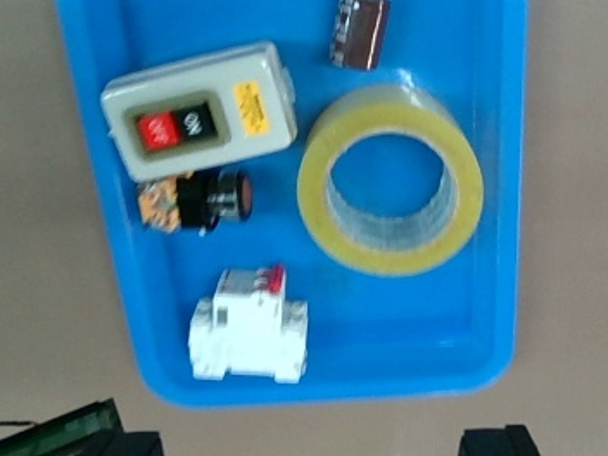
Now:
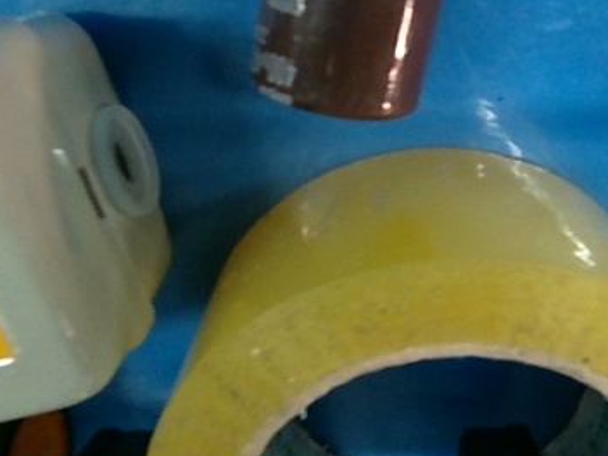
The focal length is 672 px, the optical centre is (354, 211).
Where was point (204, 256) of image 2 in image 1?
[305, 124]
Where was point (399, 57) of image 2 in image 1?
[371, 54]
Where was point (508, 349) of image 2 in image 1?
[401, 129]
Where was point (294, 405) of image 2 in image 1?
[344, 147]
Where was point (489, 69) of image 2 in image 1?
[401, 58]
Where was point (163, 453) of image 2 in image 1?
[304, 165]
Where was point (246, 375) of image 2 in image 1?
[330, 139]
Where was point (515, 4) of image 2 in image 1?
[408, 37]
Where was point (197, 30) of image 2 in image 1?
[307, 45]
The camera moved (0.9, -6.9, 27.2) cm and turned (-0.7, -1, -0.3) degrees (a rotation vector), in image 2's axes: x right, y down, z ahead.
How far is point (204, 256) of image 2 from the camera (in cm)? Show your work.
Same point in image 1: (305, 124)
Lens distortion: small
With the camera's turn undone = (305, 124) rotated by (0.7, 1, 0.3) degrees = (317, 116)
Disparity in y = 116 − 256 = -140 px
Pixels from centre = 116 − 211 = -95 px
Depth = (focal length × move down − pixels from centre × move ahead) / disparity = (672 × (-6.9) − (-95) × 27.2) / (-140) = (-4636.8 − (-2584)) / (-140) = -2052.8 / (-140) = 14.7 cm
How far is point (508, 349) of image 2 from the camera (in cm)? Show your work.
Same point in image 1: (401, 129)
Lens distortion: small
With the camera's turn undone = (401, 129) rotated by (0.7, 1, 0.3) degrees = (413, 121)
Disparity in y = 121 − 349 = -228 px
Pixels from centre = 121 − 211 = -90 px
Depth = (focal length × move down − pixels from centre × move ahead) / disparity = (672 × (-6.9) − (-90) × 27.2) / (-228) = (-4636.8 − (-2448)) / (-228) = -2188.8 / (-228) = 9.6 cm
